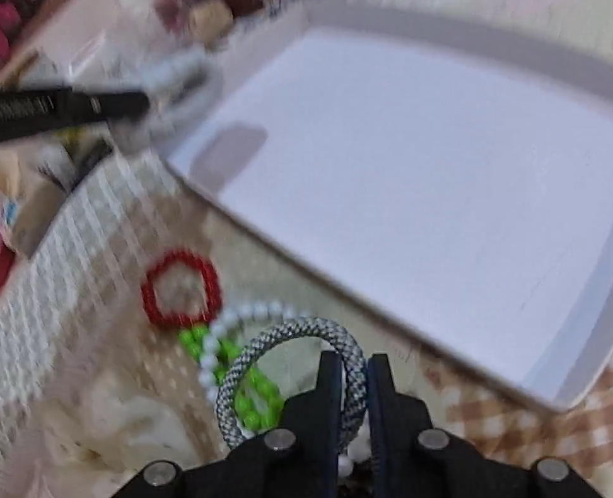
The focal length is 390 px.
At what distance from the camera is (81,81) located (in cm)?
27.9

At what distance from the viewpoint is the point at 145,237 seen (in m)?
0.28

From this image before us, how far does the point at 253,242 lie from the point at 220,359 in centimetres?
7.5

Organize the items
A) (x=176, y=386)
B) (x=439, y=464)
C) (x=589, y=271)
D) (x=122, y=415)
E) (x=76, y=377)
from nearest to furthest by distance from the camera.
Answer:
(x=439, y=464) → (x=589, y=271) → (x=122, y=415) → (x=176, y=386) → (x=76, y=377)

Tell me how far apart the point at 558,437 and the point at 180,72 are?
0.893 ft

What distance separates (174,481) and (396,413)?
5.4cm

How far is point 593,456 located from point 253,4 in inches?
21.74

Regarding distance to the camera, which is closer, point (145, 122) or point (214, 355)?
point (214, 355)

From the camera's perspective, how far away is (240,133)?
11.54 inches

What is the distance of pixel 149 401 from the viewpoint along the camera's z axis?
17.6 centimetres

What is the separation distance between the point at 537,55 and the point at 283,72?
0.694 feet

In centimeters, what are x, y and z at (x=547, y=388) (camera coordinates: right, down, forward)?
(10.1, 5.9, 13.3)

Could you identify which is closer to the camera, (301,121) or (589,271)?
(589,271)

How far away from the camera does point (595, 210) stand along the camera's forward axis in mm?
159

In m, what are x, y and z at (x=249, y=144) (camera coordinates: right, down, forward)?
(-0.044, -0.079, 0.281)

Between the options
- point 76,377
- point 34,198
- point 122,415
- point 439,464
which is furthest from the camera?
point 34,198

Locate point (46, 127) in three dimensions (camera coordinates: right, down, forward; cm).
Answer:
(-12.2, -5.7, 14.4)

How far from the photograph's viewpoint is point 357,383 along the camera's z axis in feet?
0.40

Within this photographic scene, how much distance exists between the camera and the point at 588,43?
216 millimetres

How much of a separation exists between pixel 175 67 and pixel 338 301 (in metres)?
0.17

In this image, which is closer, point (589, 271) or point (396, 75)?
point (589, 271)

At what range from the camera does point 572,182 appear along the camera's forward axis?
17.1cm

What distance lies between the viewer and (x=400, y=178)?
0.21 m
